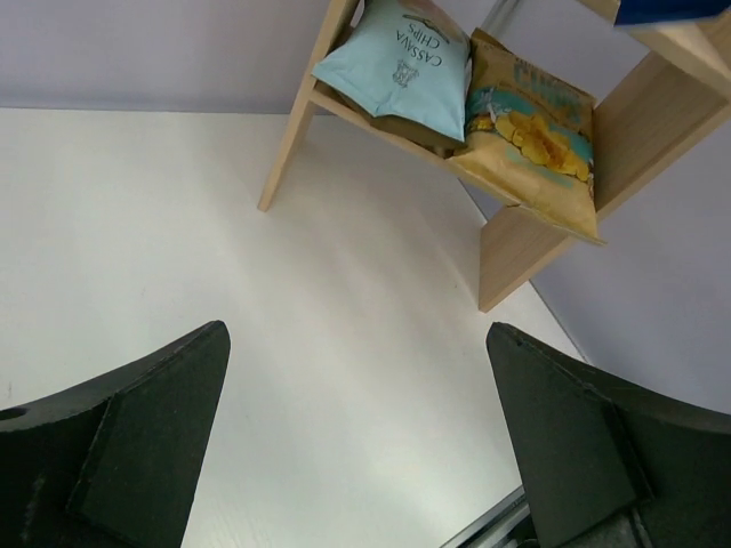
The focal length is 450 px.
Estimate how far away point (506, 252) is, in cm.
72.2
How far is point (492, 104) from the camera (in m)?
0.520
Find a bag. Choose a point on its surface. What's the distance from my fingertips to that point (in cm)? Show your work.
Where the fingertips would meet: pixel (361, 336), depth ≈ 14.9 cm
Bag: pixel (400, 67), depth ≈ 48.8 cm
Ahead = object depth - fingertip depth = 48.8 - 14.9 = 33.9 cm
Right of the fingertips ≈ 3.8 cm
Down from the fingertips ≈ -25.1 cm
Straight-line distance = sqrt(ahead^2 + right^2 + down^2) = sqrt(33.9^2 + 3.8^2 + (-25.1)^2) = 42.4 cm
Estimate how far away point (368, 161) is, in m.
0.831
